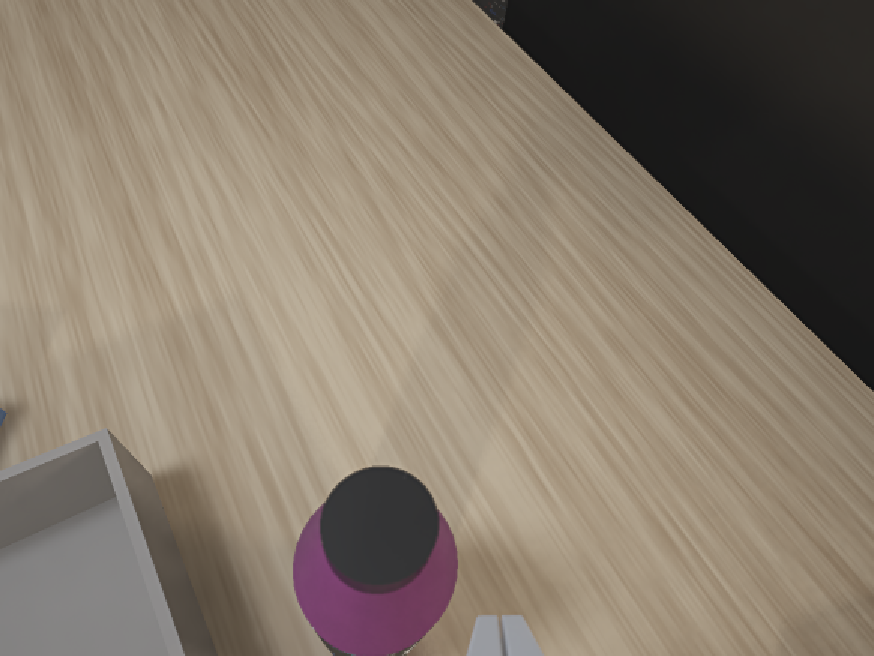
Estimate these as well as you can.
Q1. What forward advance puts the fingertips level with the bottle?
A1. 1.3 centimetres

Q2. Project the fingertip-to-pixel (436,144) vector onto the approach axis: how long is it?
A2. 39.7 centimetres

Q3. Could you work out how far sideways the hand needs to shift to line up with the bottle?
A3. Left by 2.9 centimetres

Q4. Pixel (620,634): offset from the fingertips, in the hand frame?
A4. Right by 7.5 centimetres, then down by 12.3 centimetres, then forward by 11.0 centimetres

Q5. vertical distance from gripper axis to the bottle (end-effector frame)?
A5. Up by 0.8 centimetres

